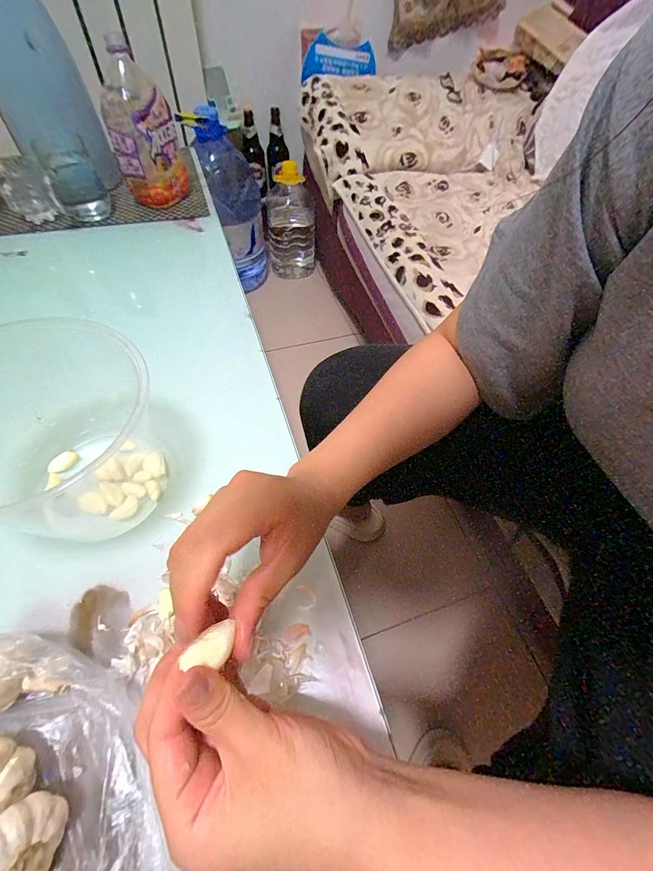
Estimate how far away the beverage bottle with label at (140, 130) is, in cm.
56.8
